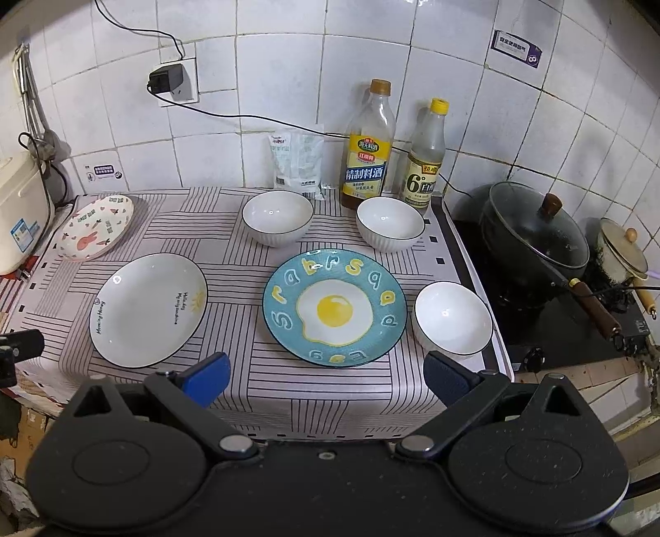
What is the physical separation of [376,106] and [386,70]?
86 millimetres

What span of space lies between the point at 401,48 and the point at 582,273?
51.7cm

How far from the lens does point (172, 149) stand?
1.769 ft

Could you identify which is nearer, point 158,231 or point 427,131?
point 427,131

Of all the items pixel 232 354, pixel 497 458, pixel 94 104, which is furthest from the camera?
pixel 94 104

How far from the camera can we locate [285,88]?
1.522 ft

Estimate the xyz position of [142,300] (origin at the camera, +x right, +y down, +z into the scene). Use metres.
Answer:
(-0.282, 0.022, 0.414)

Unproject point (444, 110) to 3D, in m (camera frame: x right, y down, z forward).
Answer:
(0.199, -0.292, 0.426)

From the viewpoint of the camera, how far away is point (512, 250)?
1.524 ft

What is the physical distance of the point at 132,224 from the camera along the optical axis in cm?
52.8

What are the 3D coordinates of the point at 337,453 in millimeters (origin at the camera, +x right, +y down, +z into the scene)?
(2, 34, 56)

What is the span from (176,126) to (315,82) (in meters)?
0.286

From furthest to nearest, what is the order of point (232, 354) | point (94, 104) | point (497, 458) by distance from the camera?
1. point (94, 104)
2. point (232, 354)
3. point (497, 458)

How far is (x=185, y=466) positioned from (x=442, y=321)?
1.386 ft

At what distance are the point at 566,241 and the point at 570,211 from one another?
0.340 m

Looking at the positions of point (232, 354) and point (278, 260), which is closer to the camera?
point (232, 354)

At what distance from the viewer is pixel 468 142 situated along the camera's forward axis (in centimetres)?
54.1

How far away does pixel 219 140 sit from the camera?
53.8 centimetres

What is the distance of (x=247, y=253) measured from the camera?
497mm

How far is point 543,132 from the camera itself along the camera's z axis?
49.2 centimetres

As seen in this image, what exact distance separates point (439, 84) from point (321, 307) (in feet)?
1.491

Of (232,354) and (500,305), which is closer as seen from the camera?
(232,354)

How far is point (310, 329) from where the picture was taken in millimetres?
409
